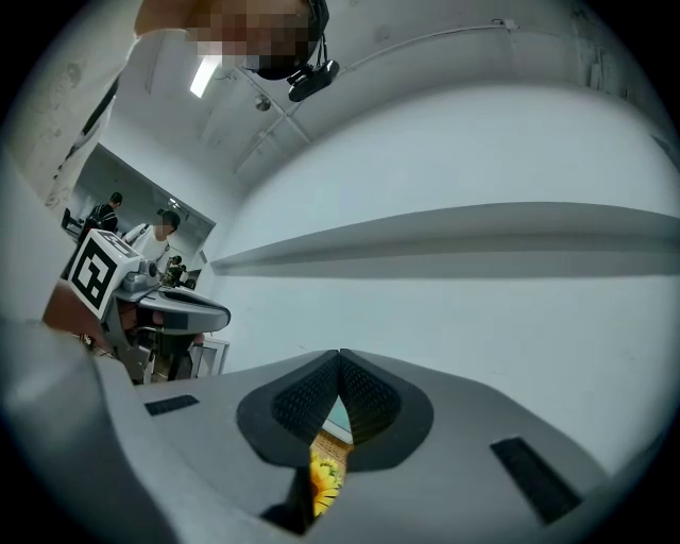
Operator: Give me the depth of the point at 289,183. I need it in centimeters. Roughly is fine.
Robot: approx. 133 centimeters
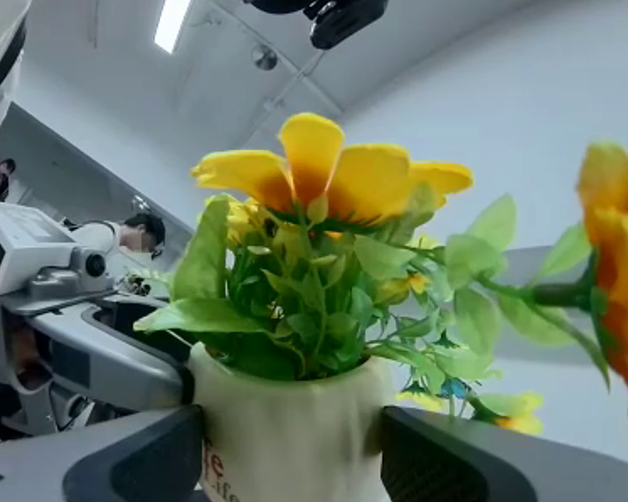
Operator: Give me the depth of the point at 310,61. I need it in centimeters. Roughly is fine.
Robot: approx. 168 centimeters
